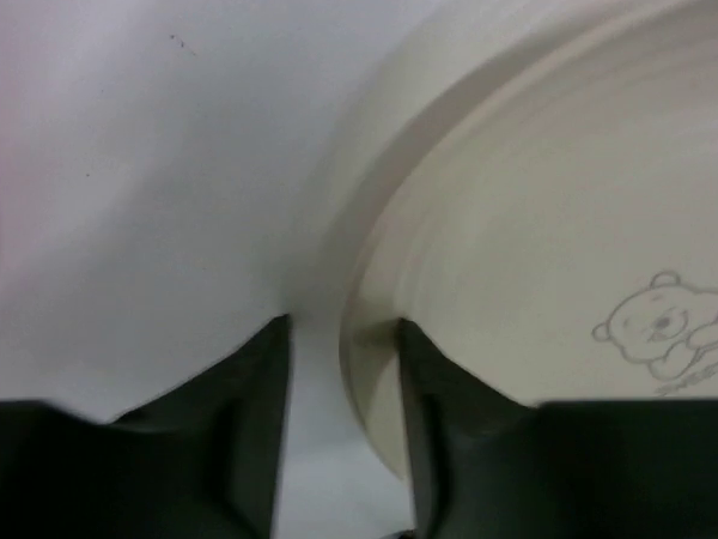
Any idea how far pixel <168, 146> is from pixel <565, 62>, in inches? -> 3.9 inches.
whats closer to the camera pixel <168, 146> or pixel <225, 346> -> Pixel <168, 146>.
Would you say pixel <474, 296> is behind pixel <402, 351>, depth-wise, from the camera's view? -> Yes.
